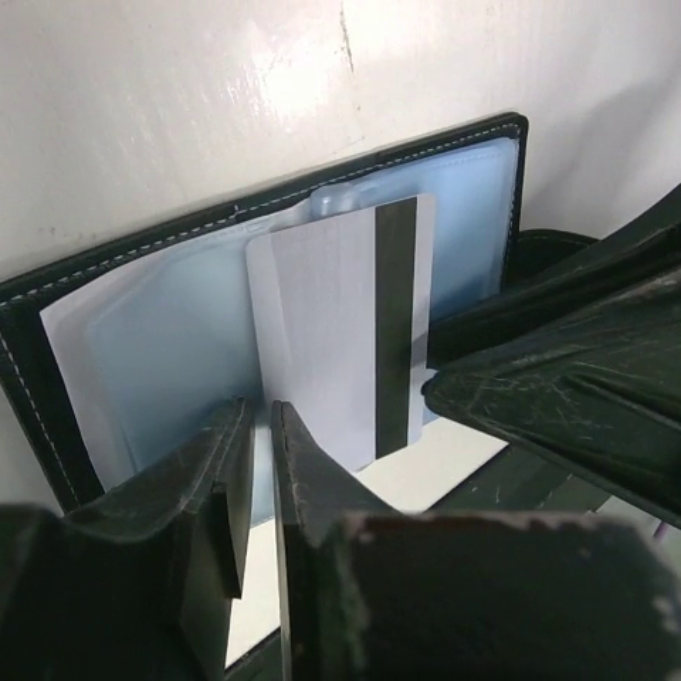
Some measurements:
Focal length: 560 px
The left/right displacement of the card holder at 6,311 relative to the tool tip is 46 millimeters to the left.
The range from the camera to the card holder at 6,311 is 105 millimeters.
